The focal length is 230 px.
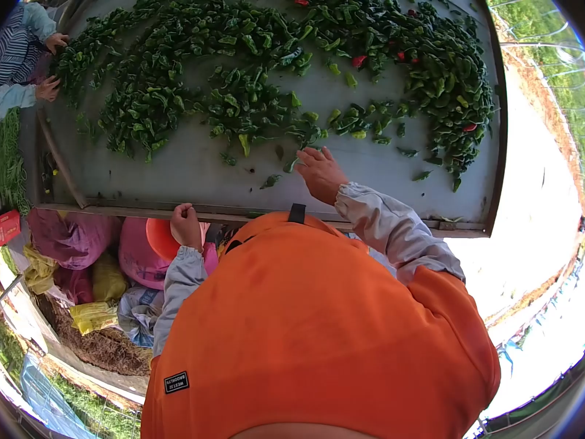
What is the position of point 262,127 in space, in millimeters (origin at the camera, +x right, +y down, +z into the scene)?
(-74, -229, 522)

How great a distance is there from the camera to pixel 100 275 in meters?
1.132

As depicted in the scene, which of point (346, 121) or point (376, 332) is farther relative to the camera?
point (346, 121)

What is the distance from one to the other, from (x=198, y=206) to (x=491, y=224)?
1132mm

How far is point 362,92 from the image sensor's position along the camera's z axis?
0.515m

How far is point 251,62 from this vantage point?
46.2 centimetres

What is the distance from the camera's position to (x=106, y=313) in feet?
3.428

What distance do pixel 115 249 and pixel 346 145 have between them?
1.608m

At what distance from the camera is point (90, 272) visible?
1089mm

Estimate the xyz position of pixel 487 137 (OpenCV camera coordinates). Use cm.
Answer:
(76.9, -31.7, 58.2)

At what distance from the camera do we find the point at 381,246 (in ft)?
1.265

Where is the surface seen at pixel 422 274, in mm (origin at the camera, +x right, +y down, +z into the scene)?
(174, 74, 259)

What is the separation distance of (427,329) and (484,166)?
2.784 ft

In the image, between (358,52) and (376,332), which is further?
(358,52)

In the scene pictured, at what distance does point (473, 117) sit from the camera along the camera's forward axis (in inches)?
18.51

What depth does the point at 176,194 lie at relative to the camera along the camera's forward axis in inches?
22.59

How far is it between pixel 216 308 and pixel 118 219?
1.473 m

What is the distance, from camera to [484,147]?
59.0cm

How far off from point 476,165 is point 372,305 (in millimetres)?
796

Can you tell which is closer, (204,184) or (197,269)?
(197,269)

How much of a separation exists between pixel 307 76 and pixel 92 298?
172.9 centimetres
